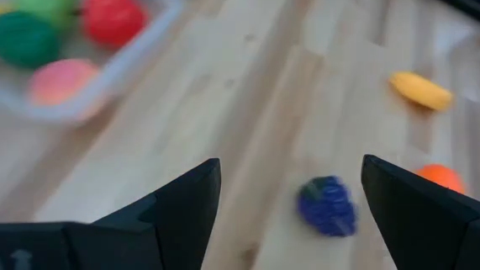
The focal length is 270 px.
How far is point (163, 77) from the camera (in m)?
0.292
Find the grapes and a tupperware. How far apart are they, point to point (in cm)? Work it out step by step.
Grapes: at (327, 207), depth ≈ 23.4 cm
Tupperware: at (119, 67), depth ≈ 21.3 cm
Difference in the image plane ≈ 20.4 cm
Depth difference = 23.4 - 21.3 = 2.1 cm
Total distance = sqrt(difference in the image plane^2 + depth difference^2) = sqrt(20.4^2 + 2.1^2) = 20.5 cm
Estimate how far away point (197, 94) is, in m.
0.295
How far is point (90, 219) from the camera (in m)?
0.217
